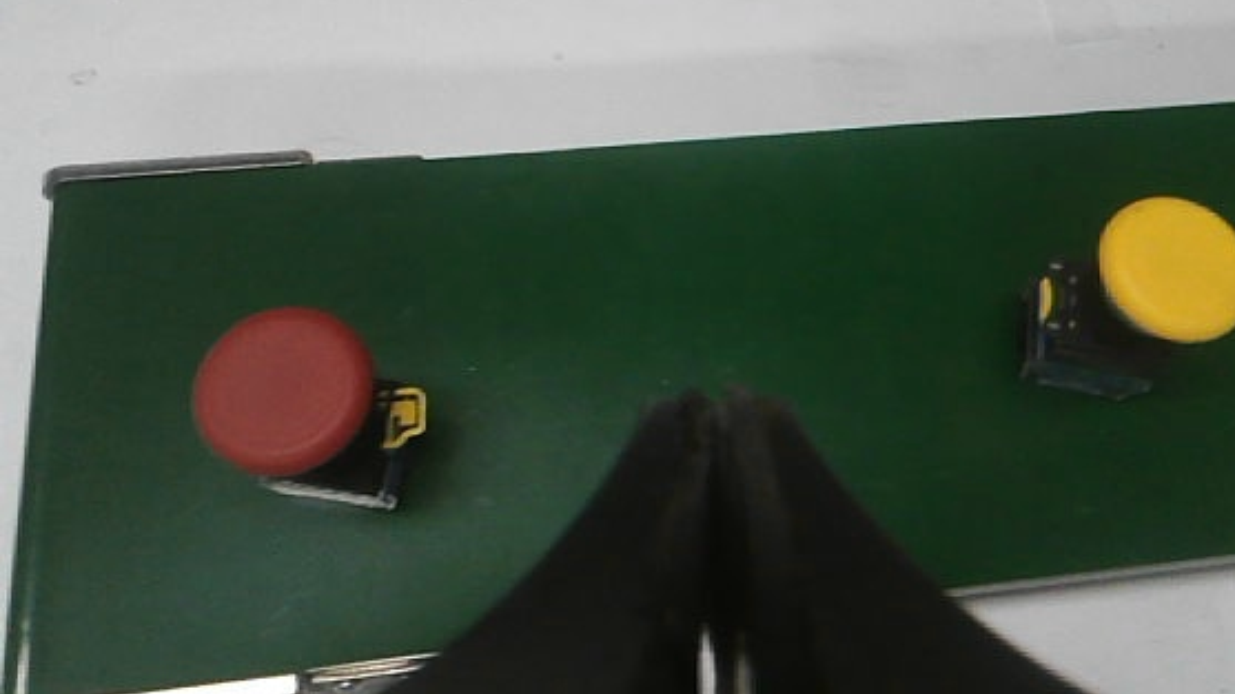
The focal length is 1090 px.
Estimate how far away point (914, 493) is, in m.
0.323
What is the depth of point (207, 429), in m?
0.263
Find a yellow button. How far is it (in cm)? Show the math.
Pixel: (1176, 264)
Edge pixels: (1176, 198), (1176, 340)
Size in the image = 340 - 198 = 142 px
Real size ≈ 4.0 cm
Depth = focal length * real size / size in the image = 1090 * 4.0 / 142 = 30.7 cm
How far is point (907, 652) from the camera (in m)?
0.066
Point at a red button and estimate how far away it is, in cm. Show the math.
Pixel: (282, 391)
Edge pixels: (216, 345), (352, 436)
Size in the image = sqrt((352 - 216)^2 + (436 - 345)^2) = 164 px
Real size ≈ 4.1 cm
Depth = focal length * real size / size in the image = 1090 * 4.1 / 164 = 27.2 cm
